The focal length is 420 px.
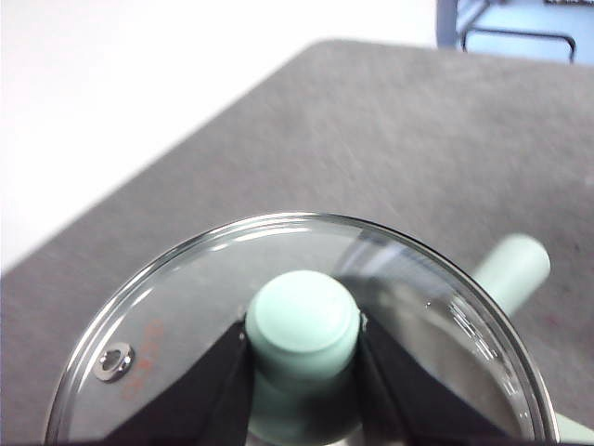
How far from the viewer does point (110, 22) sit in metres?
0.52

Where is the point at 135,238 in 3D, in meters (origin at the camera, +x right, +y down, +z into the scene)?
(-0.204, 0.018, 0.511)

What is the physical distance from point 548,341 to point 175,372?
316 millimetres

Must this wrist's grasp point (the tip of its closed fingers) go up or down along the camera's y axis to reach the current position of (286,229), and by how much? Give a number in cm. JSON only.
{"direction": "up", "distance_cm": 2.7}

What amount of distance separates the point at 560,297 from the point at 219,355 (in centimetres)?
36.7

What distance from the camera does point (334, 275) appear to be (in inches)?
6.27

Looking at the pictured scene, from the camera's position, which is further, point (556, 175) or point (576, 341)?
point (556, 175)

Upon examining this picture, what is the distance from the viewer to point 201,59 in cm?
64.6

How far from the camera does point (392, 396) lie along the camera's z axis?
0.08m

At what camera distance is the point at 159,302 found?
0.511 feet

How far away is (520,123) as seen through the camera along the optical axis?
56.1cm

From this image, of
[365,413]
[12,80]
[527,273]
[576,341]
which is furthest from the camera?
[12,80]

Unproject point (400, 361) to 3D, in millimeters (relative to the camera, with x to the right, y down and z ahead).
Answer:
(20, 29, 89)

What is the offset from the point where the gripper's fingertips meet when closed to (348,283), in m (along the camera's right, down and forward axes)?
(0.016, -0.007, 0.034)

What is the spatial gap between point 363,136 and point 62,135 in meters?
0.38

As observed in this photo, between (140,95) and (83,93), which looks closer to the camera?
(83,93)

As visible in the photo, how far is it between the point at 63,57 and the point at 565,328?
57.7 centimetres

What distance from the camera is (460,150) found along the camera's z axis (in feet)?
1.76

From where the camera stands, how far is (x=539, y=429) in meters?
0.13

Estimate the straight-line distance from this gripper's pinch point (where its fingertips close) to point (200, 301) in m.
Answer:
0.05

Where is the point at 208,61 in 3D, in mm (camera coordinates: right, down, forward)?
(-149, -252, 658)

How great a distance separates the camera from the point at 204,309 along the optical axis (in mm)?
153

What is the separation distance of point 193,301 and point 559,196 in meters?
0.44

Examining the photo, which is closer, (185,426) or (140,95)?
(185,426)

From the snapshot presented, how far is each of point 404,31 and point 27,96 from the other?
100.8 cm

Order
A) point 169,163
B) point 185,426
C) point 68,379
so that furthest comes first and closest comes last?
point 169,163 > point 68,379 > point 185,426

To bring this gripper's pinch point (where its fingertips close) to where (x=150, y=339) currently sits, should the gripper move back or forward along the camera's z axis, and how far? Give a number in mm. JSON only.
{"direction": "forward", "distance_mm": 23}
